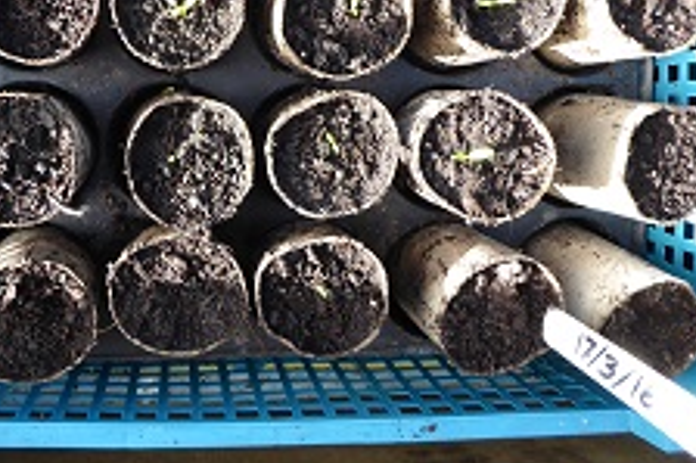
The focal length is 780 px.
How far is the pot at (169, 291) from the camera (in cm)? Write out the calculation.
Endpoints: (106, 291), (247, 291)
Actual size ≈ 5.6 cm
Size in pixels = 247 - 106 = 141 px
Depth = focal length * actual size / size in pixels = 780 * 5.6 / 141 = 31.0 cm
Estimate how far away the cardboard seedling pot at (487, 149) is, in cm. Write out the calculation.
Endpoints: (402, 159), (558, 160)
Actual size ≈ 6.3 cm
Size in pixels = sqrt((558 - 402)^2 + (160 - 159)^2) = 156 px
Depth = focal length * actual size / size in pixels = 780 * 6.3 / 156 = 31.5 cm
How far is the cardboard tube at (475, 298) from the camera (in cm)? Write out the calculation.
Endpoints: (393, 298), (563, 298)
Actual size ≈ 7.2 cm
Size in pixels = 563 - 393 = 170 px
Depth = focal length * actual size / size in pixels = 780 * 7.2 / 170 = 33.0 cm
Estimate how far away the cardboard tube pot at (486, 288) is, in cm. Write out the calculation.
Endpoints: (393, 298), (563, 298)
Actual size ≈ 7.2 cm
Size in pixels = 563 - 393 = 170 px
Depth = focal length * actual size / size in pixels = 780 * 7.2 / 170 = 33.0 cm
